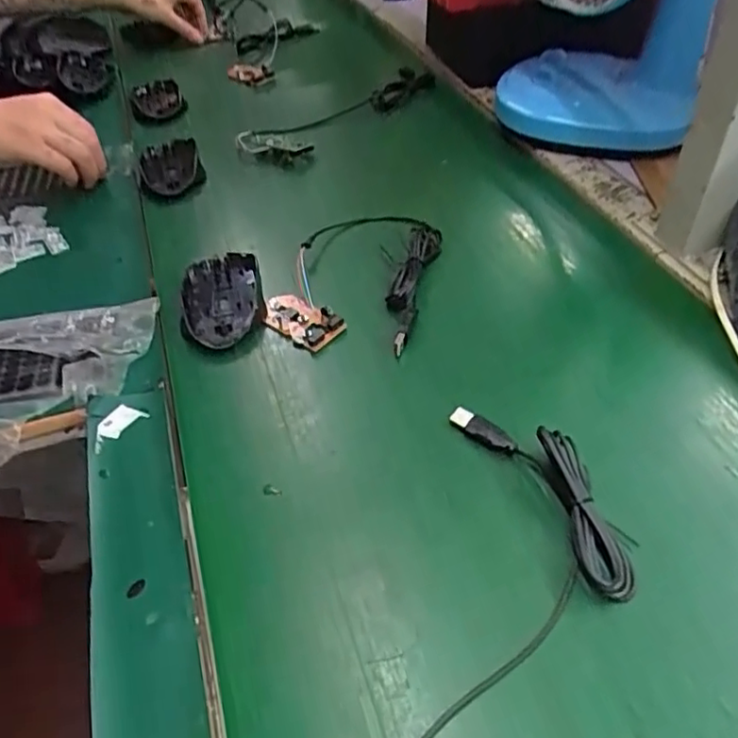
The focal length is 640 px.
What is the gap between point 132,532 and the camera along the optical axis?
0.37 m

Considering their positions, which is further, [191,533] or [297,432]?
[297,432]

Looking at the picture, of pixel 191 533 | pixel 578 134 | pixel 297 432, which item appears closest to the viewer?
pixel 191 533

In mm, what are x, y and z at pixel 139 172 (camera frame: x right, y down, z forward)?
(-243, -208, 676)

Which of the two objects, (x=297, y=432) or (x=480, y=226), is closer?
(x=297, y=432)

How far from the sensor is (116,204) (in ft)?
2.16

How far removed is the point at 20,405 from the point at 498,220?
53.2cm

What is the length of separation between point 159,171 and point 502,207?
389 millimetres

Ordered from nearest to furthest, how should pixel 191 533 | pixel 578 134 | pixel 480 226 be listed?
pixel 191 533 → pixel 578 134 → pixel 480 226

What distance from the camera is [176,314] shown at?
50.9 cm

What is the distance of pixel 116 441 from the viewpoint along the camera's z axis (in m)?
0.42

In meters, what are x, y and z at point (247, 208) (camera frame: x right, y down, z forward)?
(-0.135, -0.179, 0.712)

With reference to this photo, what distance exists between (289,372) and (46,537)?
936 mm

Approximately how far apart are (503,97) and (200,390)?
1.595ft

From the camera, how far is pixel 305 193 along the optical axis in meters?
0.74

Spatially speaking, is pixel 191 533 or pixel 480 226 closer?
pixel 191 533

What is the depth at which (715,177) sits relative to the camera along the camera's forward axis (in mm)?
474

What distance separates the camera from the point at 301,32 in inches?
38.65

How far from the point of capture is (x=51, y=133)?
588 millimetres

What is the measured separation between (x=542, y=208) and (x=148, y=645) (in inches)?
23.70

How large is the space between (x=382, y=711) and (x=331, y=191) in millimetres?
610

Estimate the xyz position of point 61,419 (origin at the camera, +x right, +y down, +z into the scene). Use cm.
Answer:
(-20.9, 3.4, 43.5)

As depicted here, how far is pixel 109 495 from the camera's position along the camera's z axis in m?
0.39
